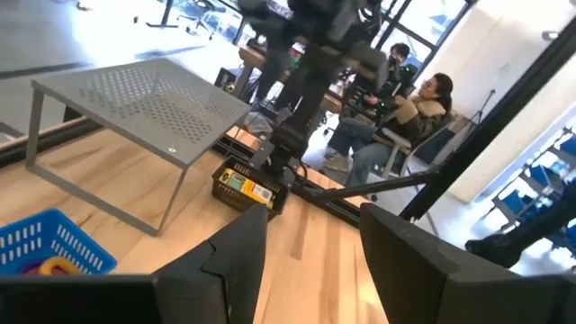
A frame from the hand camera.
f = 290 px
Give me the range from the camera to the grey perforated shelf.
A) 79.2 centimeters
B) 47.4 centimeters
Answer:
B
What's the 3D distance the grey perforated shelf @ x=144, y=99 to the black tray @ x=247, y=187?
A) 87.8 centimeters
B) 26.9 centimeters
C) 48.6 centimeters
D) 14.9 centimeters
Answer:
B
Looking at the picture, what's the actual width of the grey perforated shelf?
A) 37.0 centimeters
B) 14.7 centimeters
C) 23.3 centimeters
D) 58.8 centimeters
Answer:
C
